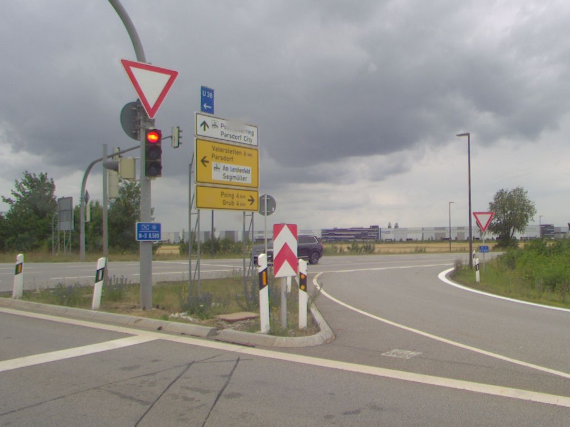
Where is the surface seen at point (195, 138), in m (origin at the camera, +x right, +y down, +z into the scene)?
(-2.06, -1.70, 12.48)

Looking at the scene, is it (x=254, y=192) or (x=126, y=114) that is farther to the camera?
(x=254, y=192)

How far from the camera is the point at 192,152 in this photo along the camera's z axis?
12857 mm

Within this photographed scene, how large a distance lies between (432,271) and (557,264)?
8525 mm

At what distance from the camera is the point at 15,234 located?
1662 inches

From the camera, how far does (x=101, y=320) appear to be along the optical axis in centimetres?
923

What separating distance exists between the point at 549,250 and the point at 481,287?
32.5ft

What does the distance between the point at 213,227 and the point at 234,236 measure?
28.4ft

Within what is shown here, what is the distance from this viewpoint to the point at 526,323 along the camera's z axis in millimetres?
8832

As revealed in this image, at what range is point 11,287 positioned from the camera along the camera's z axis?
600 inches

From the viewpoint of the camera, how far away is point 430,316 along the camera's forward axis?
31.0 ft

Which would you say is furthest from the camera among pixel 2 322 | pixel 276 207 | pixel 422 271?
pixel 422 271

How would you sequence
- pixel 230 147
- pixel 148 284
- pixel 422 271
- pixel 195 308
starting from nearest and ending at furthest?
pixel 195 308 < pixel 230 147 < pixel 148 284 < pixel 422 271

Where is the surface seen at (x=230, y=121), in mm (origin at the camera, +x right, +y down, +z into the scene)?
(-1374, -2314, 13591)

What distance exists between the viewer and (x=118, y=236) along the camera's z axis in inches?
1651

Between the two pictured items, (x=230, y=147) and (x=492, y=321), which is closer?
(x=492, y=321)

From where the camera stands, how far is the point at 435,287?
1758 centimetres

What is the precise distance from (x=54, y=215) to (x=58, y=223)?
3.22ft

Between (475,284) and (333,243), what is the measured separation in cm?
3992

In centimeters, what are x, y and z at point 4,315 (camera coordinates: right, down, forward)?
(-504, 180, 1004)

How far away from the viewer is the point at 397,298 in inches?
515

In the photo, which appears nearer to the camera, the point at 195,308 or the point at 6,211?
the point at 195,308

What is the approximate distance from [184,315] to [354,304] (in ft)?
13.0
